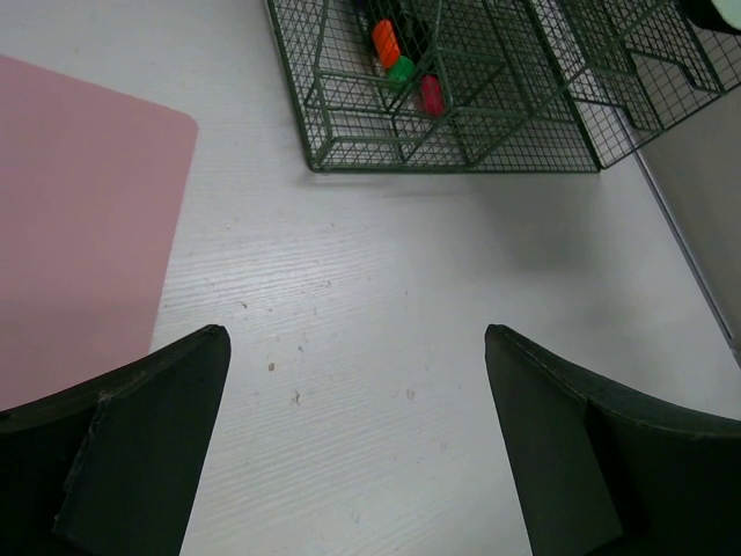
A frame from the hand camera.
Does the pink sheet near (x=70, y=220) lie left or right of the jaws?
Answer: Left
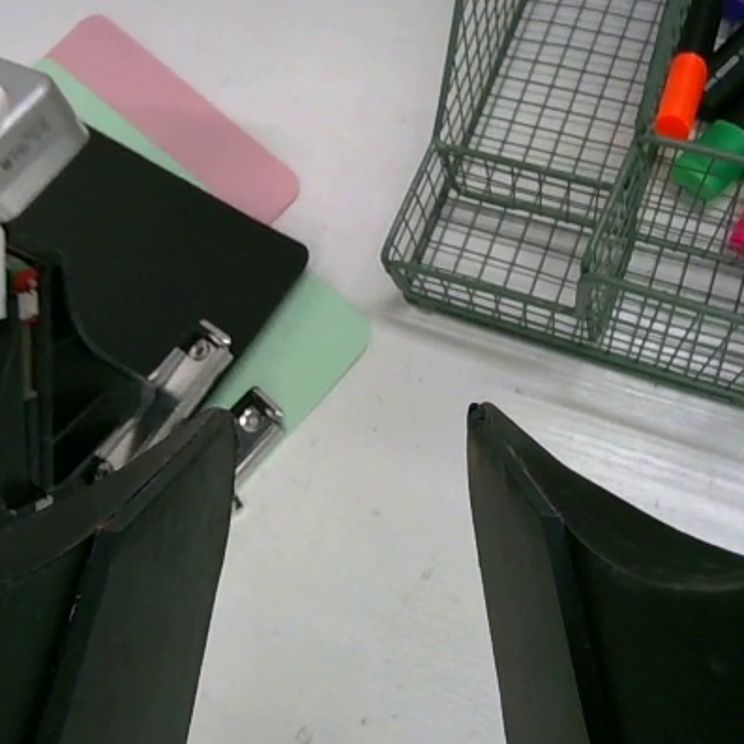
Does the rack near (x=523, y=96) lie left or right of the jaws?
Answer: Right
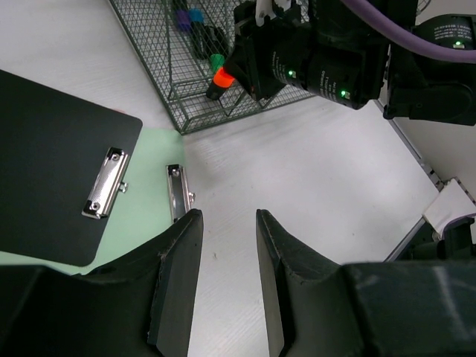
Does the metal clip lie left or right of the jaws?
Answer: Left
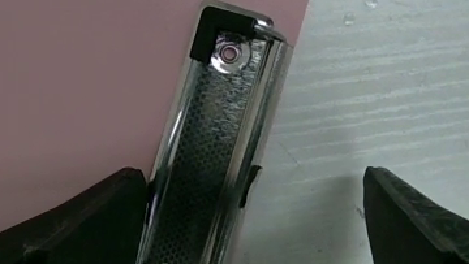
Does the metal clip lie left or right of the jaws?
Answer: Left
